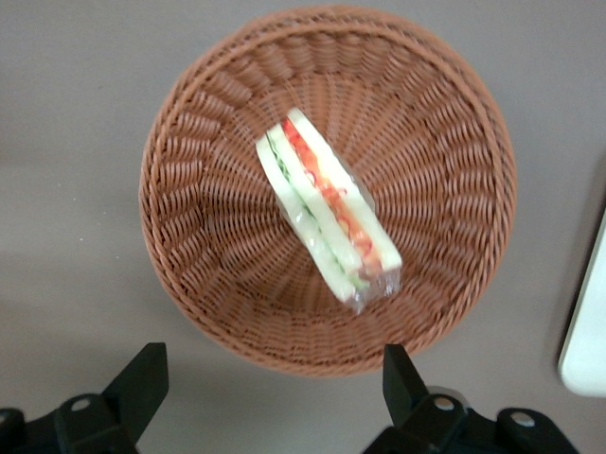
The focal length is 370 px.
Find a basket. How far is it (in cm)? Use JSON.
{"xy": [219, 313], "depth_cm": 32.0}
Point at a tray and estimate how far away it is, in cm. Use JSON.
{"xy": [589, 323], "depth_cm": 36.9}
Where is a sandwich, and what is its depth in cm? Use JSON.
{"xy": [327, 222], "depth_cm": 23.4}
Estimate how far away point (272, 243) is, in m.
0.332
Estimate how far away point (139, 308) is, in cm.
36.2
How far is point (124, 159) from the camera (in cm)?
32.6
